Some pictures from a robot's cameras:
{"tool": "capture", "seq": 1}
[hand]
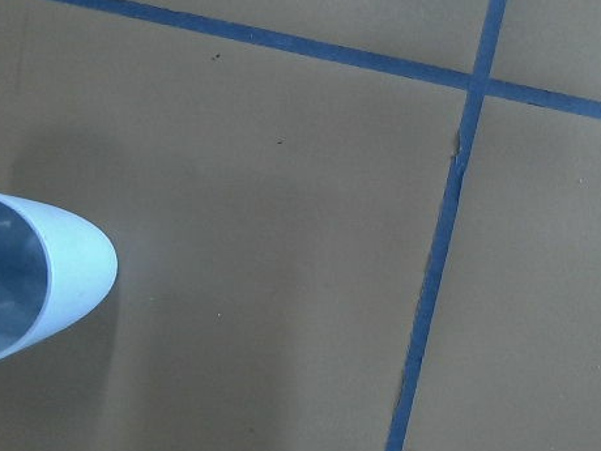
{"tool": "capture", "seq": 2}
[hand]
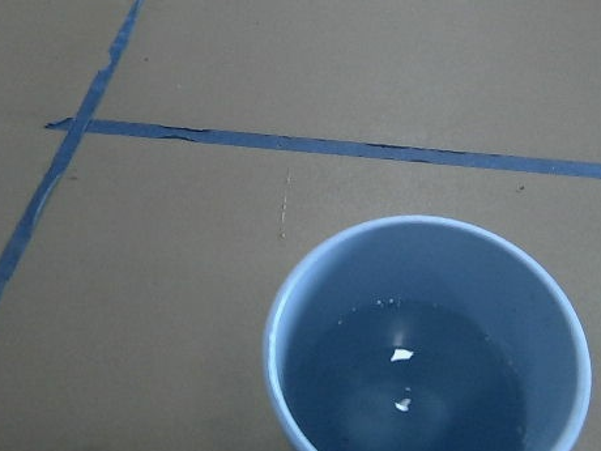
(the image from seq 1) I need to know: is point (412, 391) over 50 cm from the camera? No.
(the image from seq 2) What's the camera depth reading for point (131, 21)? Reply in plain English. I'd say 39.9 cm.
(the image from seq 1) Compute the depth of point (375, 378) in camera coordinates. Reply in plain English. Depth: 36.6 cm.
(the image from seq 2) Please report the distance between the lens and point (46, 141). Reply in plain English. The camera is 33.8 cm from point (46, 141).
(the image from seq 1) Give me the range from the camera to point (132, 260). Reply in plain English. 38.0 cm or so.
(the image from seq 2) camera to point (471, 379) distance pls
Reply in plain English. About 19.7 cm.
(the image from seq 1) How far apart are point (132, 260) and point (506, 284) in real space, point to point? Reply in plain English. Somewhere around 22.9 cm.
